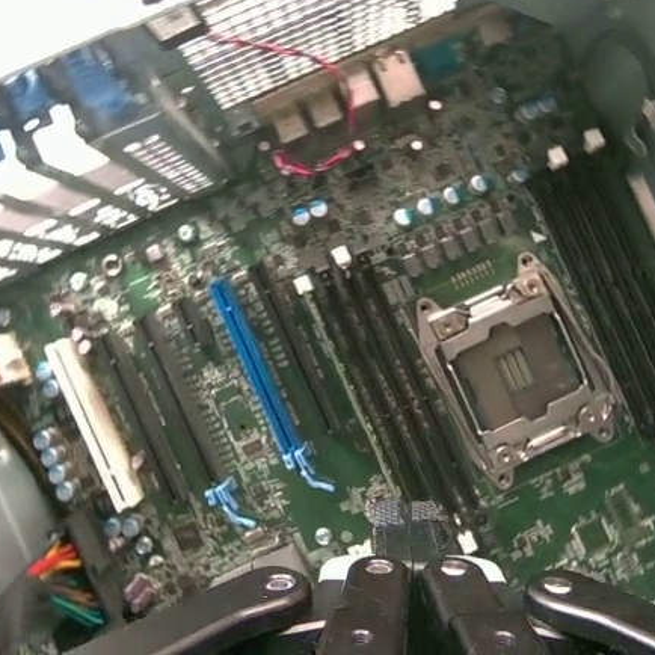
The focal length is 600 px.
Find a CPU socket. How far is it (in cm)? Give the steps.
Position in the image: (515, 364)
Edges: (483, 294), (555, 447)
Size in pixels = √((555 - 483)² + (447 - 294)²) = 169 px
True size ≈ 8.4 cm
Distance = focal length · true size / size in pixels = 600 · 8.4 / 169 = 29.8 cm
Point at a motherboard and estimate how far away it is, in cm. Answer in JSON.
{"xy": [438, 322], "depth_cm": 29.5}
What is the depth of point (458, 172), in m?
0.30
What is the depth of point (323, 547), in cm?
29.8
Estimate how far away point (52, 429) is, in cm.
29.5
